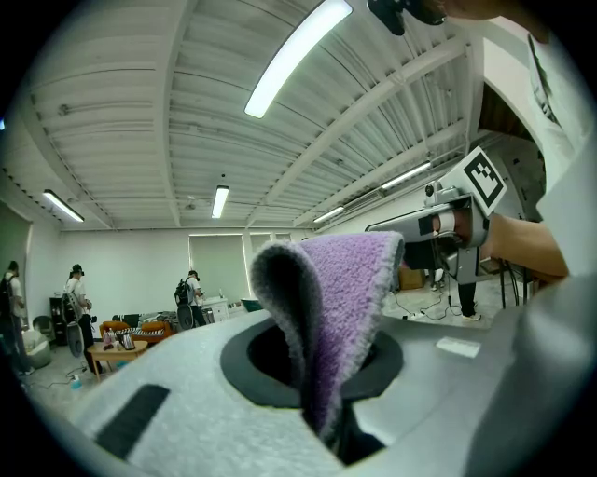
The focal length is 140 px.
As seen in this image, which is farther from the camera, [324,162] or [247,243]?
[247,243]

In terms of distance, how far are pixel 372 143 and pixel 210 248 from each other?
4586 mm

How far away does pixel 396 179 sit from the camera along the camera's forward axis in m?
2.669

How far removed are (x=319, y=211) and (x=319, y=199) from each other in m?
0.448

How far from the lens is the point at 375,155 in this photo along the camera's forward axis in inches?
94.05

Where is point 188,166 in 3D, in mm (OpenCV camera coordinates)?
(-1730, -999, 1679)

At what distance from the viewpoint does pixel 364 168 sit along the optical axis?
2.790m

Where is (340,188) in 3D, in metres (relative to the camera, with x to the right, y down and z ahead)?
(0.963, -1.136, 3.537)

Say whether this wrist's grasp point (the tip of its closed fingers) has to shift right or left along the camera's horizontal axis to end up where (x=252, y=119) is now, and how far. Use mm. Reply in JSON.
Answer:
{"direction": "left", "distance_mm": 615}

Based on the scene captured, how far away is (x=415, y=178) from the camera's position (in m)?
3.115

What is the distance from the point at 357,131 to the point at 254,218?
3.175 meters

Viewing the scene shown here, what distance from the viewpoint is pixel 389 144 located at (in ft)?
6.955

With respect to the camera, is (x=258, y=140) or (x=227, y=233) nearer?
(x=258, y=140)

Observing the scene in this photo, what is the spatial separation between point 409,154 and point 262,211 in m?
3.530

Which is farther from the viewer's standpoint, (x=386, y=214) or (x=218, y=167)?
(x=386, y=214)

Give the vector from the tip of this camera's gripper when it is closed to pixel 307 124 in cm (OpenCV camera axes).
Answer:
(4.8, -148.7, 149.8)

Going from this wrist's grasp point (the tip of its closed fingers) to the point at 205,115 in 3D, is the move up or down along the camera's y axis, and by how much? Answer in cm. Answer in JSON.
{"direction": "up", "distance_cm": 135.1}

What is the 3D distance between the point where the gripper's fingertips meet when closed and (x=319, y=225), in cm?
501.6

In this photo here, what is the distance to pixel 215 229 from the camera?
378.9 centimetres

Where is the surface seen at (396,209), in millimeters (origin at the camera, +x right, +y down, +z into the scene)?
(2812, -687, 3758)

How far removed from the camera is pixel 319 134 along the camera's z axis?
71.31 inches

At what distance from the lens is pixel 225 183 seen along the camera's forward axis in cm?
233.2

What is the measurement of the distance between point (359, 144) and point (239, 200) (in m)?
2.728

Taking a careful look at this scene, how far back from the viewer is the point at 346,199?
417.1 centimetres

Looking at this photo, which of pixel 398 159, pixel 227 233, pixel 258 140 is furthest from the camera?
pixel 227 233

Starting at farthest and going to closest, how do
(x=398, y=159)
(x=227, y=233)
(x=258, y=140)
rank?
(x=227, y=233) > (x=398, y=159) > (x=258, y=140)

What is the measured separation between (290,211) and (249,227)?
1.446 meters
